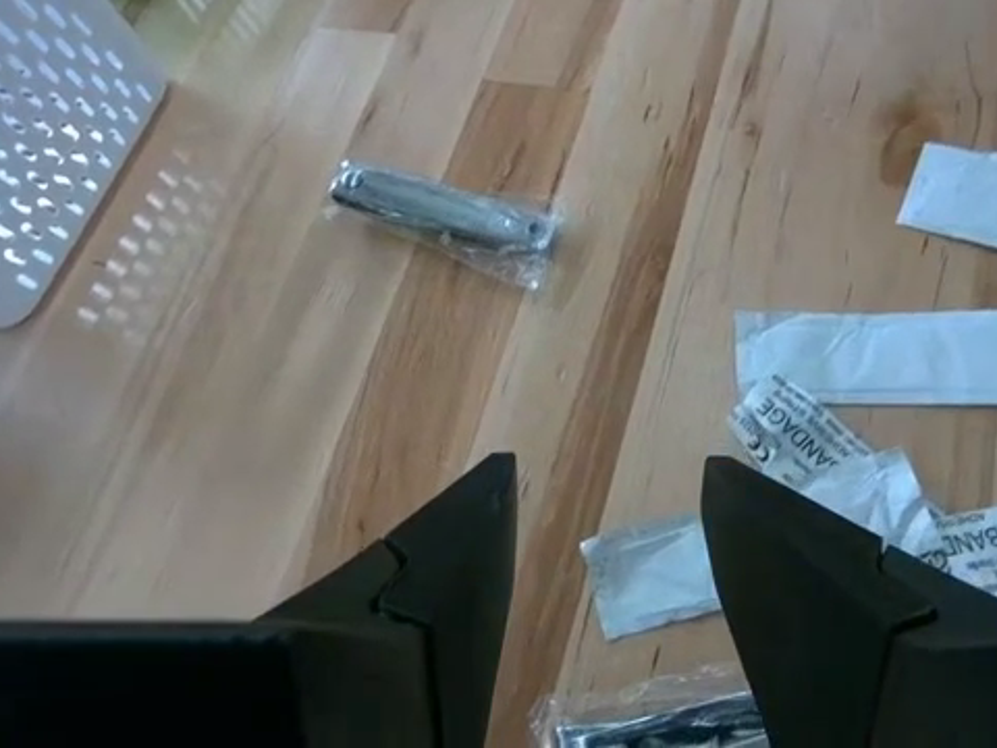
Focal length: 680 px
For the folded sachet @ (663, 572) to be centred across the width of the image, it must move to the left.
The wrapped tube @ (449, 208) is placed, relative to the folded sachet @ (663, 572), to the left in this shot.
The way the wrapped tube @ (449, 208) must go, vertically in the frame, to land at the folded sachet @ (663, 572) is down.
